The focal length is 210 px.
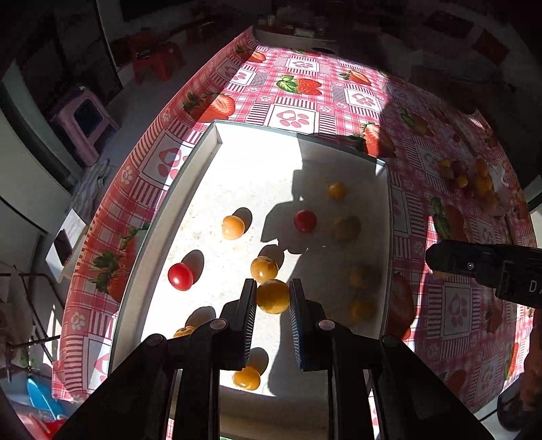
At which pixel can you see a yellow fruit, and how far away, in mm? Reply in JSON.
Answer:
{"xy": [272, 296], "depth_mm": 113}

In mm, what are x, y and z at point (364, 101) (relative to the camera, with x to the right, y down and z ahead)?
(171, -242, 310)

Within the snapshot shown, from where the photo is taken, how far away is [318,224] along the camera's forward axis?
199mm

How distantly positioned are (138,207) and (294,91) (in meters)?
0.305

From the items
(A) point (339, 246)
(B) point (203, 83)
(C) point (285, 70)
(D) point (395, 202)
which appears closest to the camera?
(A) point (339, 246)

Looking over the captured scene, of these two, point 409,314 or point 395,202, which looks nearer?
point 409,314

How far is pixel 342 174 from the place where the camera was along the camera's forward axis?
227mm

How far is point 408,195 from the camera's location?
9.02 inches

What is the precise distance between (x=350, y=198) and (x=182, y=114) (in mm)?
235

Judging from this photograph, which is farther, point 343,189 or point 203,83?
point 203,83

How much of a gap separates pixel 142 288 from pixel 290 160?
0.666 feet

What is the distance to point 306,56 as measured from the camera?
38.6 centimetres

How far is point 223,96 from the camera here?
27.7 cm

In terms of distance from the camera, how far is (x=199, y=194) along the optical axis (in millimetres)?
205

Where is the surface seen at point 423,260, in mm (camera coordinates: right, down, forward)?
(174, 34, 195)

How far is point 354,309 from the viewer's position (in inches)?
6.27

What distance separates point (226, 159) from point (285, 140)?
7.0 cm

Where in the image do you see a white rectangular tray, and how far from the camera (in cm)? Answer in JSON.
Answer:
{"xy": [206, 159], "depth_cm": 22.3}

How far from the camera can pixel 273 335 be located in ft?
0.513
